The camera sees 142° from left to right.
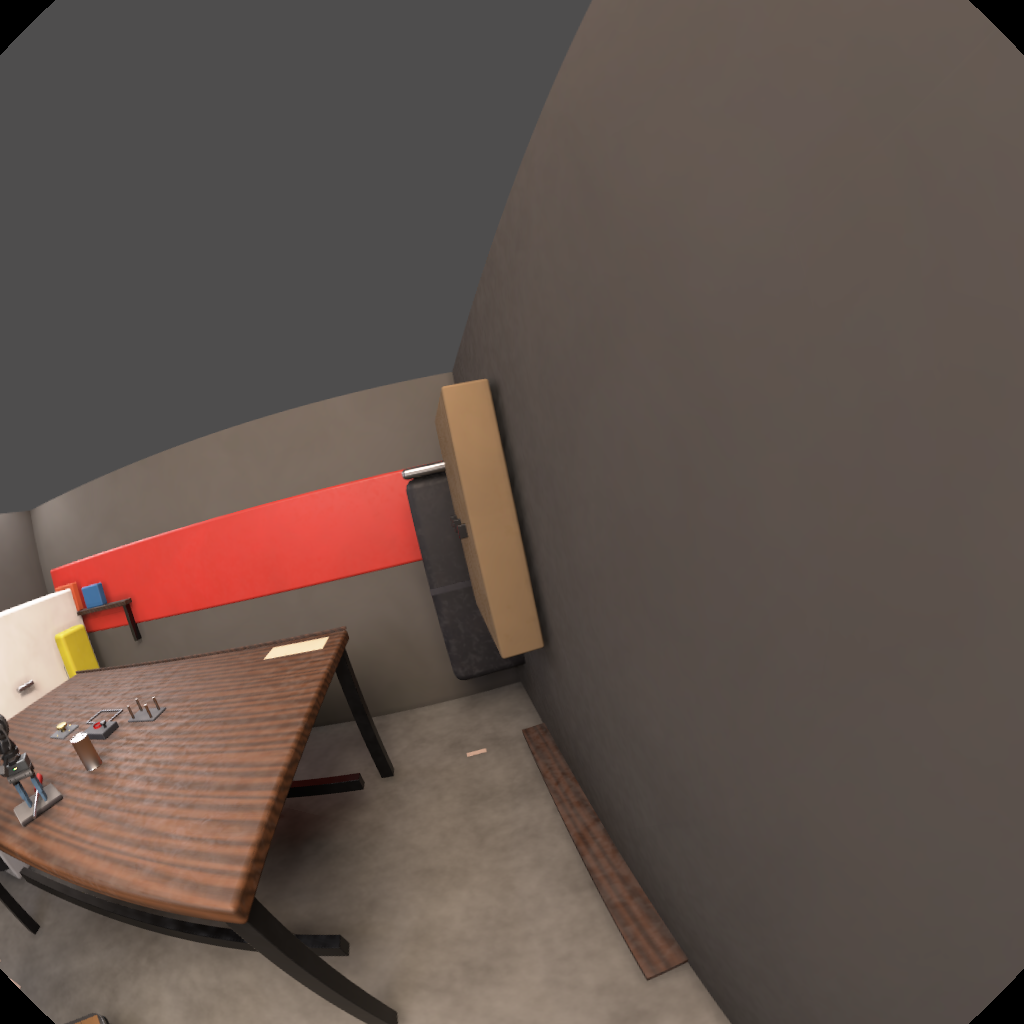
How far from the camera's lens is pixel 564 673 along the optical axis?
1.24m

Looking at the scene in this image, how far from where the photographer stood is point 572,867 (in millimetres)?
1021

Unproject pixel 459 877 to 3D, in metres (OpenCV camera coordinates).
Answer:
(-0.183, 1.277, 1.039)

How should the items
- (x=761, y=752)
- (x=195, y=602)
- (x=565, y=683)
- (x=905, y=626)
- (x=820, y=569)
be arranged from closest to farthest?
(x=905, y=626) < (x=820, y=569) < (x=761, y=752) < (x=565, y=683) < (x=195, y=602)

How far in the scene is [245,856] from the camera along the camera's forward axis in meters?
0.44

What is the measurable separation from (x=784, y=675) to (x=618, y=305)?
470 mm

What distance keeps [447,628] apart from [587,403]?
153.8 centimetres

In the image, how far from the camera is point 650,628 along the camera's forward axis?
1.980 ft

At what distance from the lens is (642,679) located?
2.184 ft

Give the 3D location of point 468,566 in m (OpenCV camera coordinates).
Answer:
(-0.196, 0.245, 1.844)

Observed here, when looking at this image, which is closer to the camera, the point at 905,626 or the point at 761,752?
the point at 905,626

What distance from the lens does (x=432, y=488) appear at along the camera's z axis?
73.28 inches

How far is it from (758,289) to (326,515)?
2.23 metres

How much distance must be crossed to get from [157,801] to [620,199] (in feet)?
4.66

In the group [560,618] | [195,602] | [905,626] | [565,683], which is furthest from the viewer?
[195,602]

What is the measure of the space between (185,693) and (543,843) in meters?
1.45

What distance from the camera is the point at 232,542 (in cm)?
200.1

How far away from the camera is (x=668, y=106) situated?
0.24 metres

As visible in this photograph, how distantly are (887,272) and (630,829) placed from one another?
1254mm

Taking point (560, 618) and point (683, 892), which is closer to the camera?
point (683, 892)

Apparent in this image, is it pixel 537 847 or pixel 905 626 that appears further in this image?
pixel 537 847

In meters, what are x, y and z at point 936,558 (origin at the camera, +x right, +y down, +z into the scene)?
(0.269, 0.029, 0.161)

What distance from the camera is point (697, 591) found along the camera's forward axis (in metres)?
0.46
